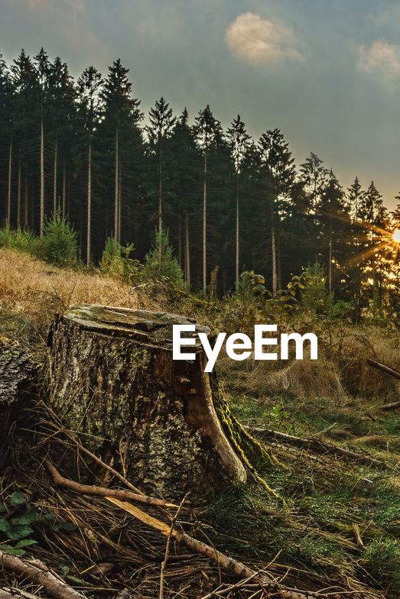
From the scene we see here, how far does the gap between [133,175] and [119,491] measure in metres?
39.7

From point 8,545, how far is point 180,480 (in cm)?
90

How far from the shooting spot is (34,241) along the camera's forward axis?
24.2 m

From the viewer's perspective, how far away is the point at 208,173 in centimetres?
4009

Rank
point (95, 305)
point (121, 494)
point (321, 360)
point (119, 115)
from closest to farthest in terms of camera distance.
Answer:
point (121, 494) → point (95, 305) → point (321, 360) → point (119, 115)

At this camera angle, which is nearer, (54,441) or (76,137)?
(54,441)

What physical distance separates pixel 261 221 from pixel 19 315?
1356 inches

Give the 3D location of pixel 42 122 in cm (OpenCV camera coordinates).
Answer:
(-1109, -1243, 3854)

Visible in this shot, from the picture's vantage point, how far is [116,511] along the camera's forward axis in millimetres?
2383

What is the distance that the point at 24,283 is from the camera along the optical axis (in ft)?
37.3

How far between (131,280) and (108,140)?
25225 millimetres

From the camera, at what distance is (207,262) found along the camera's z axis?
42.7m

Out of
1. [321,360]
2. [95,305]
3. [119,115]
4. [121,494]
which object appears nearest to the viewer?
[121,494]

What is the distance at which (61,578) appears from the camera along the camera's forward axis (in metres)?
1.77

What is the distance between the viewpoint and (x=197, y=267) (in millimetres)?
43394

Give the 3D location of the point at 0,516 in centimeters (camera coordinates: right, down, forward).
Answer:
(-85, 93, 219)

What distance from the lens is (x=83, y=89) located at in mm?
41511

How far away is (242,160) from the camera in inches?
1685

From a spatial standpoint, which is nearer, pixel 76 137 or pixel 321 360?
pixel 321 360

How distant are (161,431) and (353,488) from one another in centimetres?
139

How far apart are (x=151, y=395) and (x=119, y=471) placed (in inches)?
17.0

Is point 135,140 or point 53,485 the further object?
point 135,140

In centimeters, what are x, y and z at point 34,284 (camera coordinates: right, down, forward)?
(-352, -28, 1128)
